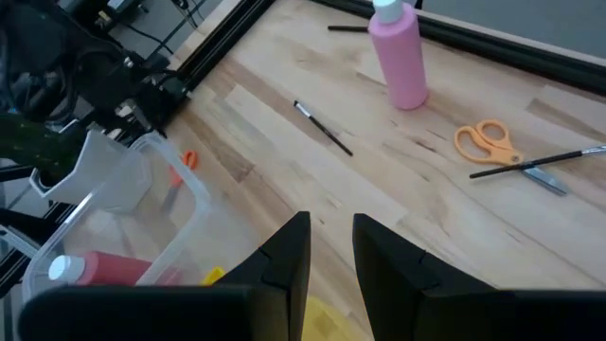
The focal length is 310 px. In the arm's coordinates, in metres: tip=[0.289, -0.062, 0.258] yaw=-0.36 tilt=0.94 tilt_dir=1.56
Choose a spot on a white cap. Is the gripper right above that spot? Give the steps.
White cap: pixel (66, 269)
Where the gripper would land: (422, 301)
Offset right in the picture ≈ -0.356 m
Offset up in the picture ≈ 0.031 m
Picture right, in the arm's axes = (cos(yaw), sin(yaw)) = (cos(-0.36), sin(-0.36)) = (0.936, -0.352)
Picture up, in the arm's axes = (-sin(yaw), cos(yaw)) = (0.352, 0.936)
Move = offset right * picture right + offset up * picture up = -0.356 * (0.936, -0.352) + 0.031 * (0.352, 0.936) = (-0.322, 0.154) m
New position = tip + move = (0.289, -0.062) + (-0.322, 0.154) = (-0.033, 0.092) m
Distance to move = sqrt((-0.322)^2 + 0.154^2) = 0.357 m
Lined up (within 0.02 m)? 0.357 >= 0.02, so no
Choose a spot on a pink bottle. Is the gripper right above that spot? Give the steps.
Pink bottle: pixel (394, 23)
Where the gripper would land: (422, 301)
Offset right in the picture ≈ 0.033 m, ignoring height (the point only appears left of the landing spot because of the viewpoint)
Offset up in the picture ≈ 0.248 m
Picture right, in the arm's axes = (cos(yaw), sin(yaw)) = (cos(-0.36), sin(-0.36)) = (0.936, -0.352)
Picture up, in the arm's axes = (-sin(yaw), cos(yaw)) = (0.352, 0.936)
Move = offset right * picture right + offset up * picture up = 0.033 * (0.936, -0.352) + 0.248 * (0.352, 0.936) = (0.118, 0.221) m
New position = tip + move = (0.289, -0.062) + (0.118, 0.221) = (0.407, 0.159) m
Distance to move = sqrt(0.118^2 + 0.221^2) = 0.251 m
Lined up (within 0.02 m)? 0.251 >= 0.02, so no
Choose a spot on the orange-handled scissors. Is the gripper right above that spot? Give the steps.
Orange-handled scissors: pixel (504, 155)
Where the gripper would land: (422, 301)
Offset right in the picture ≈ 0.115 m
Offset up in the picture ≈ 0.147 m
Picture right, in the arm's axes = (cos(yaw), sin(yaw)) = (cos(-0.36), sin(-0.36)) = (0.936, -0.352)
Picture up, in the arm's axes = (-sin(yaw), cos(yaw)) = (0.352, 0.936)
Move = offset right * picture right + offset up * picture up = 0.115 * (0.936, -0.352) + 0.147 * (0.352, 0.936) = (0.159, 0.097) m
New position = tip + move = (0.289, -0.062) + (0.159, 0.097) = (0.448, 0.035) m
Distance to move = sqrt(0.159^2 + 0.097^2) = 0.186 m
Lined up (within 0.02 m)? 0.186 >= 0.02, so no
